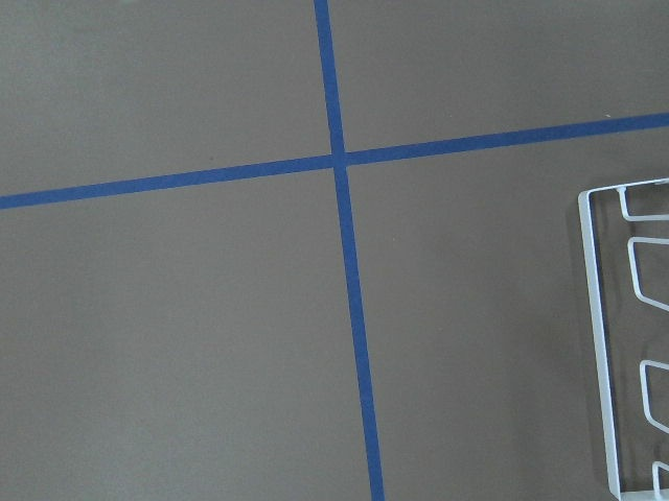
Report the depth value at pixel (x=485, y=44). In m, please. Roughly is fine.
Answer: approximately 0.36 m
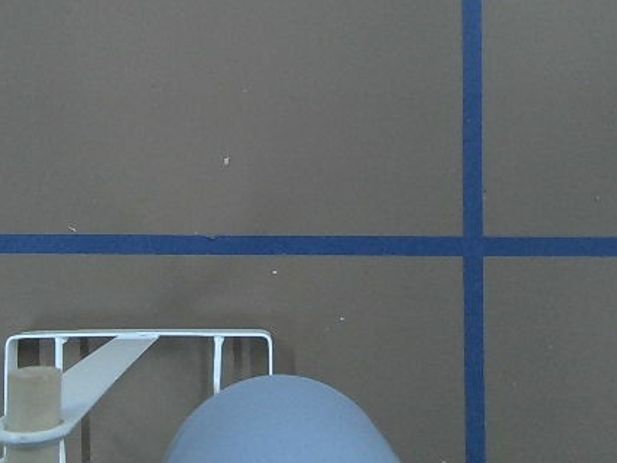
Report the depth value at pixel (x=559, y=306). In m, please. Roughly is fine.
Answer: approximately 0.35 m
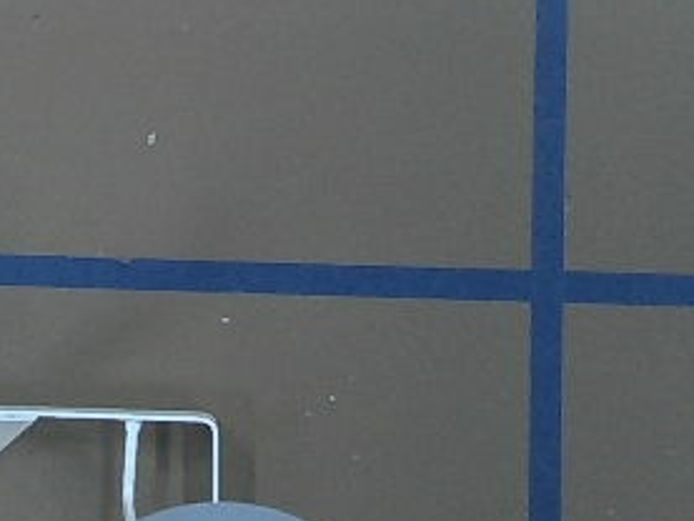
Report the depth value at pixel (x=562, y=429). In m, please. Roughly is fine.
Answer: approximately 0.38 m
